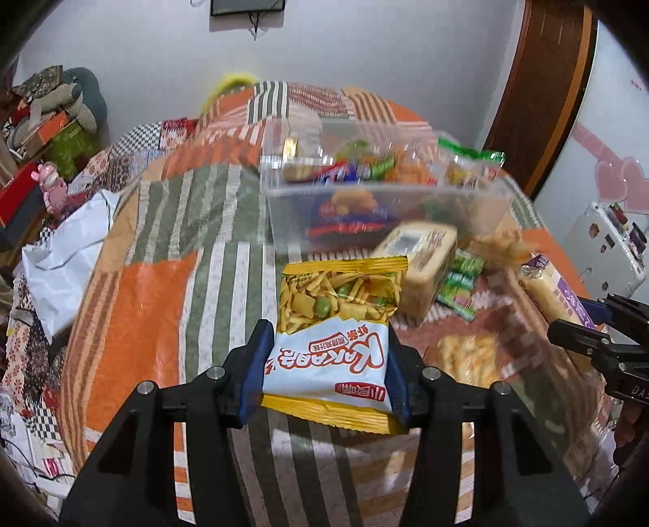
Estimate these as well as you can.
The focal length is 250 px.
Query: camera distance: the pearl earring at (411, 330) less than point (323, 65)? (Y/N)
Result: Pearl earring not found.
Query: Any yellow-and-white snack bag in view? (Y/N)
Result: Y.
